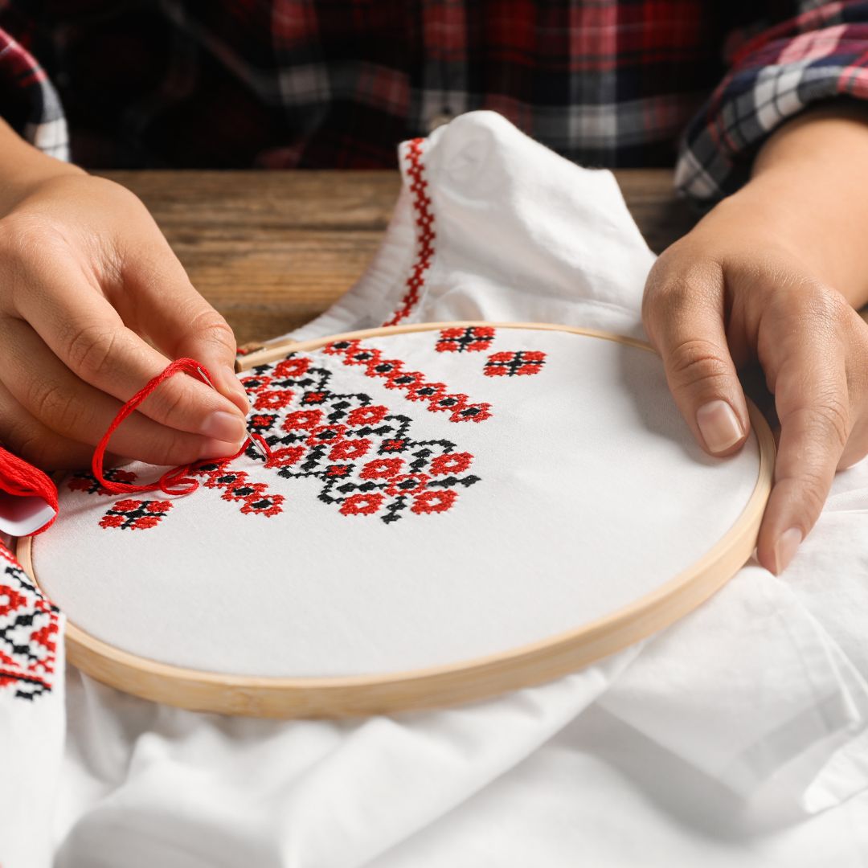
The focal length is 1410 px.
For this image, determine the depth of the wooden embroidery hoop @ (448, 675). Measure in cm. 42 cm
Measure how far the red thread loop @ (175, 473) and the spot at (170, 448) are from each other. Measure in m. 0.01 m
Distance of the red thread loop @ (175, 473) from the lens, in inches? 20 in
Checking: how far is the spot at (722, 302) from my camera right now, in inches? 21 in
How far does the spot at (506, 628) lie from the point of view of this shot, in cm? 43 cm
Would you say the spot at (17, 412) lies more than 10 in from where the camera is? yep
